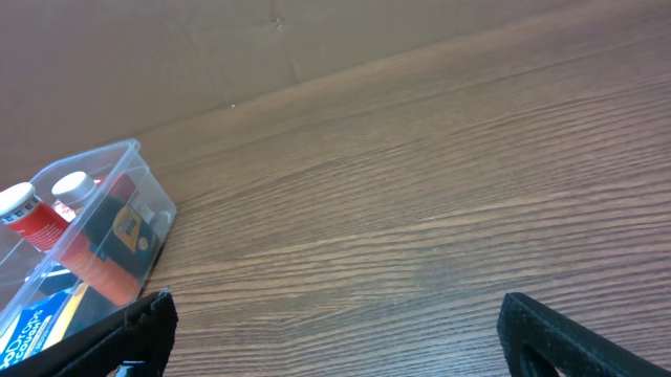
Query: Give the straight-line distance between the container @ 22,263 and the tool tip. Give it in cm.
Result: 42.0
Query: Which side would I find the bottle @ 28,216 on relative to my fingers, left or right?
Result: left
Query: how far till the fingertips are even with the white cap @ 73,190
Give it in cm.
Result: 19.6
Query: What distance along the pointing axis separates the jaws from the bottle @ 28,216, in cm?
Result: 15.5
Query: The white cap @ 73,190 — left of the gripper or not?
Result: Yes
